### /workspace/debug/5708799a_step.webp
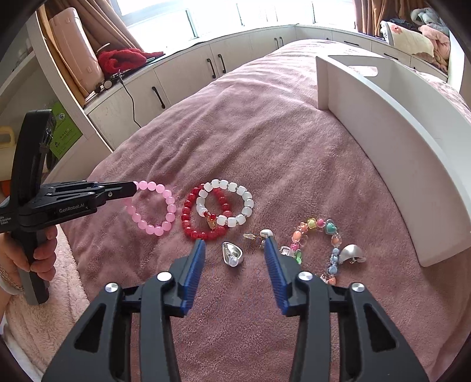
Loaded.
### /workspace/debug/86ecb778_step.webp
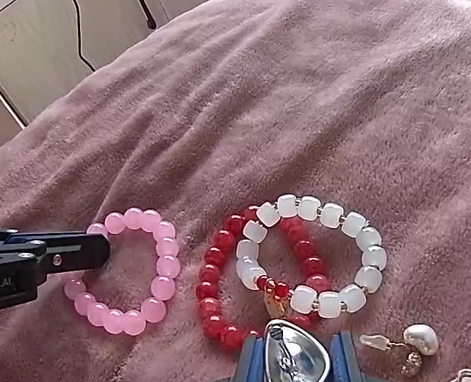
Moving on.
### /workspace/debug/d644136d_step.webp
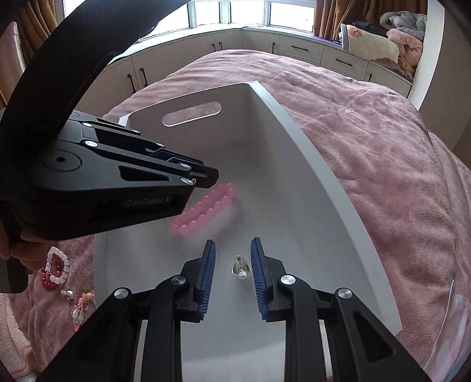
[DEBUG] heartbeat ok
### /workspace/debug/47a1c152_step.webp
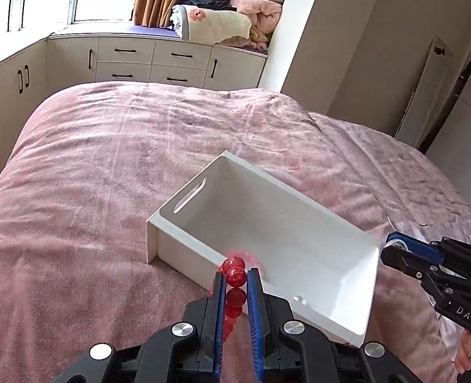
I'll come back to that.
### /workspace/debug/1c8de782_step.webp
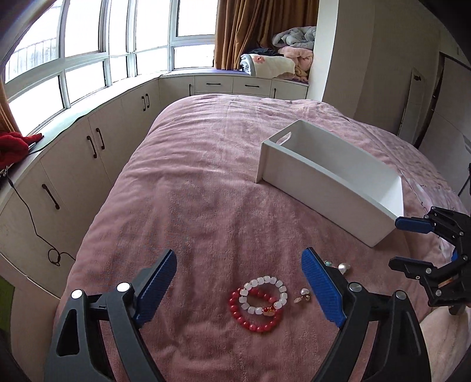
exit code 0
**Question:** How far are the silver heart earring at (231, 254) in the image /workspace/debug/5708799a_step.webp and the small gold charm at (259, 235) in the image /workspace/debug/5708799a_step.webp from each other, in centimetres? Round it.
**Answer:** Roughly 3 cm

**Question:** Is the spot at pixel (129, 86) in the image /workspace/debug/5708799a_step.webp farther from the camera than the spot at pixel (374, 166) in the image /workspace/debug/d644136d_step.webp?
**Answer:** Yes

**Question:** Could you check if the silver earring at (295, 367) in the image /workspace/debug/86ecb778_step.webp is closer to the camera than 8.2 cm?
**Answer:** No

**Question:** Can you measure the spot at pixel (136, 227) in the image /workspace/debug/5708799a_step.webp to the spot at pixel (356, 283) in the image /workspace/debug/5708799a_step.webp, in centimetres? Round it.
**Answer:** Roughly 24 cm

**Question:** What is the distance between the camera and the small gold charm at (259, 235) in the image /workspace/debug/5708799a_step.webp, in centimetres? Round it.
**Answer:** Roughly 17 cm

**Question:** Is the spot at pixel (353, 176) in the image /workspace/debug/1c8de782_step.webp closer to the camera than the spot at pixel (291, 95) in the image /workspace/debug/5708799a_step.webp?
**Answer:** No

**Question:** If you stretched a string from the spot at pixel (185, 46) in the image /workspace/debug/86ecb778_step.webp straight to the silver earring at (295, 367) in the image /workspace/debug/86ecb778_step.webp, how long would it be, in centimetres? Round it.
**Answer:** Roughly 28 cm

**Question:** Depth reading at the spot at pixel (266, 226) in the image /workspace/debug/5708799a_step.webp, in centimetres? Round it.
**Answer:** Roughly 17 cm

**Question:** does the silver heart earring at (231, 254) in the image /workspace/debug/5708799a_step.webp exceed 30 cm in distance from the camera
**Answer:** No

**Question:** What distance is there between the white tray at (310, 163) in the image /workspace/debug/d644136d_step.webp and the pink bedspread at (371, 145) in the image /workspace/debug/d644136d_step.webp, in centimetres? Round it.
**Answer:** Roughly 23 cm

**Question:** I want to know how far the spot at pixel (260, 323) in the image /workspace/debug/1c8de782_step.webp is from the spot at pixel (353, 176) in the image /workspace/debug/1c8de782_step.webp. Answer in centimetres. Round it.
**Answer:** Roughly 38 cm

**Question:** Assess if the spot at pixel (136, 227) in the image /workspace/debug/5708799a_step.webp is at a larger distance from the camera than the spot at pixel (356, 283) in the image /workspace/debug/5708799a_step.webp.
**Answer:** Yes

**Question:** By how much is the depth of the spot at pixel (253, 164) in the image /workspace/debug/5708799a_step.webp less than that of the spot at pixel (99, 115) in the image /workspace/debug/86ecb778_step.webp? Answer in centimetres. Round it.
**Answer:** 10 cm

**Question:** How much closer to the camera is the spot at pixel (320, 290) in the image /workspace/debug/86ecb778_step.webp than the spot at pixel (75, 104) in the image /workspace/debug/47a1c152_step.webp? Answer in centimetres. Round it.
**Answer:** 39 cm

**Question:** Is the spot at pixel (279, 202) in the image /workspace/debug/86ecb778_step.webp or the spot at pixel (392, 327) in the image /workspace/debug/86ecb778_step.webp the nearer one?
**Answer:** The spot at pixel (392, 327) in the image /workspace/debug/86ecb778_step.webp

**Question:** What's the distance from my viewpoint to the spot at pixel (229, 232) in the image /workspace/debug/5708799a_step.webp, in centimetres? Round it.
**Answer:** Roughly 18 cm

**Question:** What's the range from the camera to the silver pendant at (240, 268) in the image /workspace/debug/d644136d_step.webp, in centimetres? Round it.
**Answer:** Roughly 18 cm

